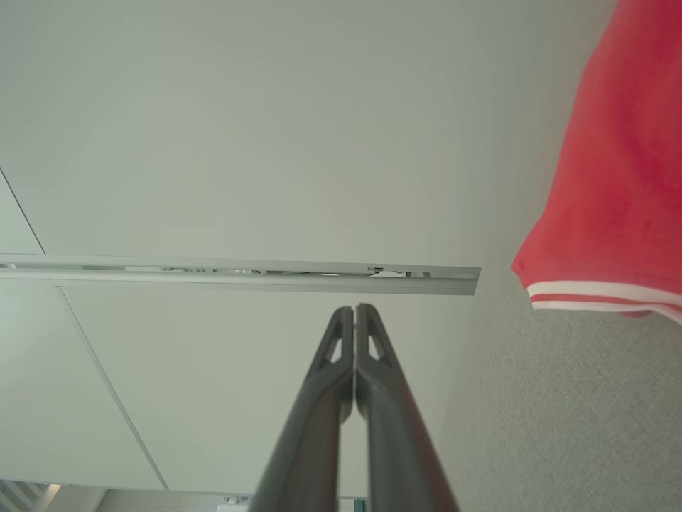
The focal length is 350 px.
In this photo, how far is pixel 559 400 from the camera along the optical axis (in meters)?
0.252

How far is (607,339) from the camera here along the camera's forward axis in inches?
7.96

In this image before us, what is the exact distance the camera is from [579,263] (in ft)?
0.505

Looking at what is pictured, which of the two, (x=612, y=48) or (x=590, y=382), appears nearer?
(x=612, y=48)

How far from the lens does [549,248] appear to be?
17.1 cm

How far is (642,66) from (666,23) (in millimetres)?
15

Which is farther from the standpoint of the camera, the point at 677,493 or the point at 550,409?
the point at 550,409

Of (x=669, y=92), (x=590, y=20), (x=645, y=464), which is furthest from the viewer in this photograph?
(x=590, y=20)

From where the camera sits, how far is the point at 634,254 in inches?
5.15

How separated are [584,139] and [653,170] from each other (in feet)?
0.121

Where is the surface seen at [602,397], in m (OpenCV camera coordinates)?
(0.159, 0.086, 0.204)

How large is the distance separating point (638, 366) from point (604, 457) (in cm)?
6.5

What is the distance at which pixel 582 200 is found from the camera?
0.503ft

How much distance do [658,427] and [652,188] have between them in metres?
0.125

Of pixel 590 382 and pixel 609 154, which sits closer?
pixel 609 154

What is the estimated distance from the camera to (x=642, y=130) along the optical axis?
0.401ft

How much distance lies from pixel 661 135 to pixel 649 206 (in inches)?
1.00

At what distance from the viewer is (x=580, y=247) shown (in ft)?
0.506

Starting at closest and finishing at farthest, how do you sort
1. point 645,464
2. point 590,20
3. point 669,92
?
point 669,92, point 645,464, point 590,20

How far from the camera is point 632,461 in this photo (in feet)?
0.583

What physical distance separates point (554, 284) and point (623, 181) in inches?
2.12

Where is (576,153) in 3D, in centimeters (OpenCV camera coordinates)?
(10.9, -4.7, 15.6)

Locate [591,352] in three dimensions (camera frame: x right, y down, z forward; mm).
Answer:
(160, 62, 216)
